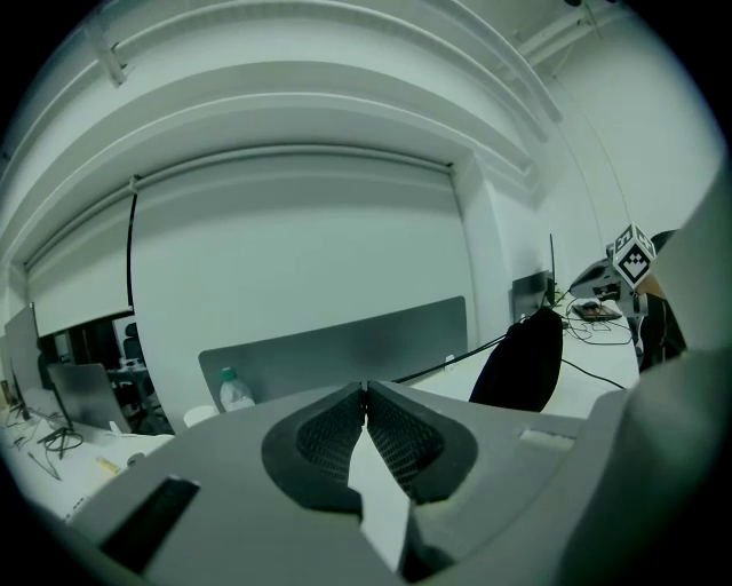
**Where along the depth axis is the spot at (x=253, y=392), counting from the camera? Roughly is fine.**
Looks like 34 centimeters.

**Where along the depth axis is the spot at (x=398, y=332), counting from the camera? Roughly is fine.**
Looks like 47 centimeters.

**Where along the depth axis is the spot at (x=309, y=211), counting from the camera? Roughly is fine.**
Looks like 64 centimeters.

